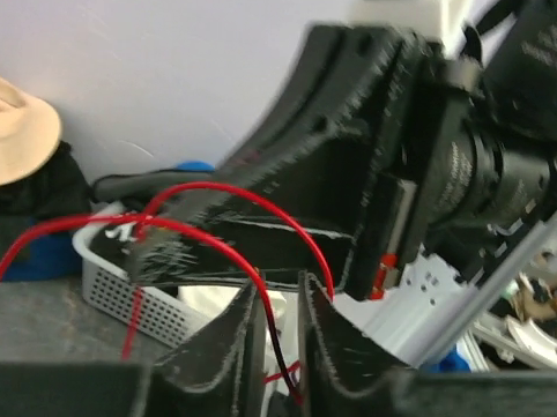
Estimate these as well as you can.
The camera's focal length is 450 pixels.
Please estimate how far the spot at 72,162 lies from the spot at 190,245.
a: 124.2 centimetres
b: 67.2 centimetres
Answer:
b
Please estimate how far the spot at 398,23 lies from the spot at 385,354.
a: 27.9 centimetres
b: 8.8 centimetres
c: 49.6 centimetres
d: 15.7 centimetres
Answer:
d
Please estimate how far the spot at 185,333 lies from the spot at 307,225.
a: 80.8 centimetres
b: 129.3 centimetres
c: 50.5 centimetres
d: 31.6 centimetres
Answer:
c
